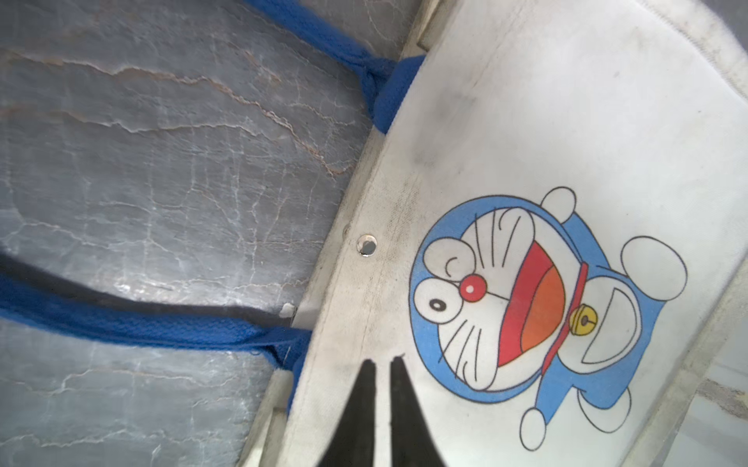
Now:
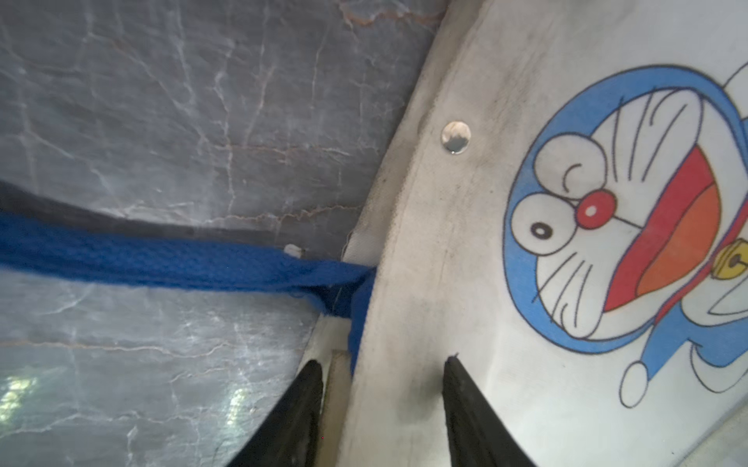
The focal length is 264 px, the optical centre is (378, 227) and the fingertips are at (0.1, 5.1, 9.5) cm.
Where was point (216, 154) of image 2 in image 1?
[247, 247]
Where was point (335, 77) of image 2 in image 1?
[321, 201]
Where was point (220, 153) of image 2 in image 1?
[249, 246]
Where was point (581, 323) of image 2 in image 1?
[480, 377]
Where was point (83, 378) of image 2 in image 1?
[135, 400]
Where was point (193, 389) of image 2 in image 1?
[206, 415]
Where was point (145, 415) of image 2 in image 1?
[169, 434]
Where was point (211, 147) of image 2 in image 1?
[244, 243]
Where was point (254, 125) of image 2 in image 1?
[271, 230]
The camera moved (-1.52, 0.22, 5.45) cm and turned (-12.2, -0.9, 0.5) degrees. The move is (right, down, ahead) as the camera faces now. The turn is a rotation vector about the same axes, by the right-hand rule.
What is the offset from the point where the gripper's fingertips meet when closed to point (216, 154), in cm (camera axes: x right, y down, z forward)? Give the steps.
Same point in image 1: (247, 247)
Lens distortion: small, but non-square pixels can throw off triangulation
Depth by eye ≈ 8.2 cm
Right of the camera ≈ -5.1 cm
Down from the camera ≈ -2.1 cm
From the fingertips = (right, down, depth) − fingertips = (-5.1, -2.1, 8.2) − (0.1, 5.1, 9.5) = (-5.2, -7.2, -1.3) cm
Is that point where the fingertips would close? no
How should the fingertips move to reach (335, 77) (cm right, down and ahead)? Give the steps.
Same point in image 1: (321, 201)
Lens distortion: small, but non-square pixels can throw off triangulation
Depth by eye ≈ 8.6 cm
Right of the camera ≈ -1.4 cm
Down from the camera ≈ -4.6 cm
From the fingertips = (right, down, depth) − fingertips = (-1.4, -4.6, 8.6) − (0.1, 5.1, 9.5) = (-1.5, -9.7, -0.9) cm
Is that point where the fingertips would close? no
